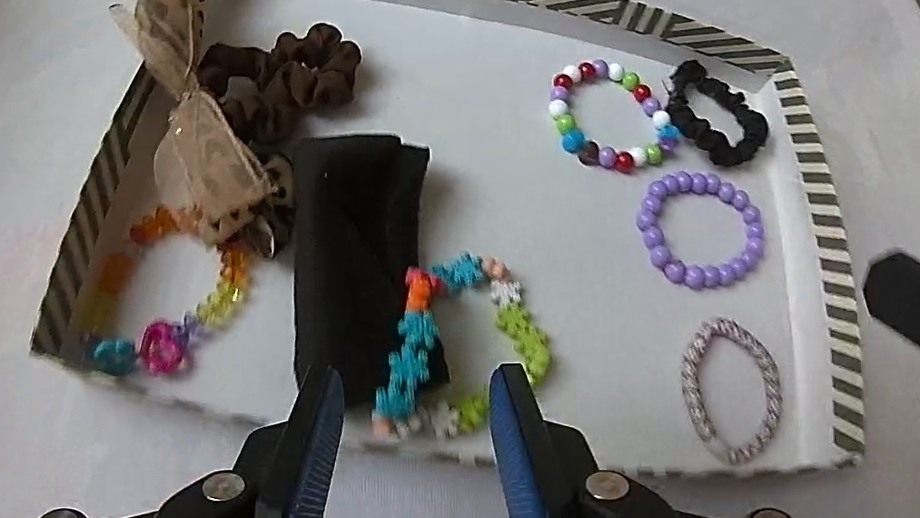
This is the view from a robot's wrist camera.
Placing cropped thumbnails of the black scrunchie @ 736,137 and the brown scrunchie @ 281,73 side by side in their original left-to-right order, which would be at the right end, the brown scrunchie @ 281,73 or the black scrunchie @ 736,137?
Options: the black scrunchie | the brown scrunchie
the black scrunchie
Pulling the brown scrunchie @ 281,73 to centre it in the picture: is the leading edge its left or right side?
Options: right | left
right
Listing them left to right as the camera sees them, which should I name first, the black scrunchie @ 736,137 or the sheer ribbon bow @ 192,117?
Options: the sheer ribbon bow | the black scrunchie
the sheer ribbon bow
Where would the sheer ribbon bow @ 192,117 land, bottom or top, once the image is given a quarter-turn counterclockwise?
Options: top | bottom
bottom
